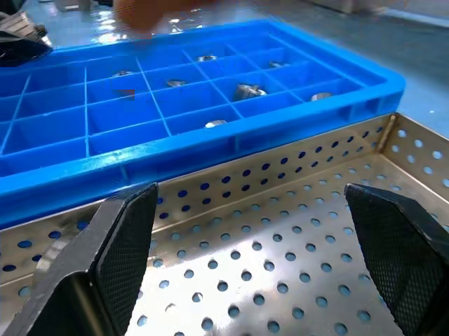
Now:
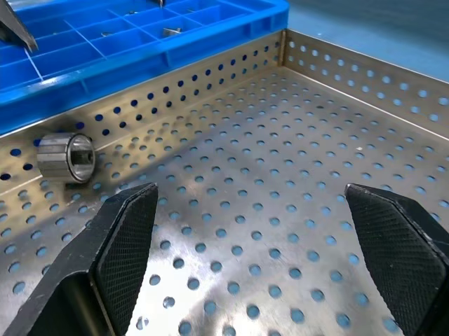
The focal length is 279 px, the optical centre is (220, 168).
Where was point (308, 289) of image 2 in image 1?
out of view
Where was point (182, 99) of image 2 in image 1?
[244, 188]
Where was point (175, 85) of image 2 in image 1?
[240, 174]
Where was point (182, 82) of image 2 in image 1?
[249, 169]
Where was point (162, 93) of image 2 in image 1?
[221, 183]
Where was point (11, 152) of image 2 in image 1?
[20, 244]
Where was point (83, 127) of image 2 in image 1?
hidden
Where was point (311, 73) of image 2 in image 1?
[423, 177]
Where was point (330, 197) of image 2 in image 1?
out of view
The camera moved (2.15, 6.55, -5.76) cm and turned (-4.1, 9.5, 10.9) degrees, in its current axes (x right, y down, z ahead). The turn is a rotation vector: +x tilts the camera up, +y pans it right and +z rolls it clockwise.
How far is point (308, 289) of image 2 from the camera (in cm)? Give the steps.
Same point in image 1: out of view, so can't triangulate
Depth by eye ≈ 14.5 cm
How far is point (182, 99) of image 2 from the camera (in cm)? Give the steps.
Same point in image 1: (244, 188)
Lens distortion: small
Corrected for the turn = (244, 188) rotated by (4.1, -9.5, -10.9) degrees = (199, 168)
Parallax in y = 168 - 99 = 69 px
Pixels from centre = 168 - 168 = 0 px
Depth = (focal length × move down - pixels from centre × move ahead) / parallax = (279 × 6.55 - 0 × (-5.76)) / 69 = (1827.45 - 0) / 69 = 1827.45 / 69 = 26.5 cm
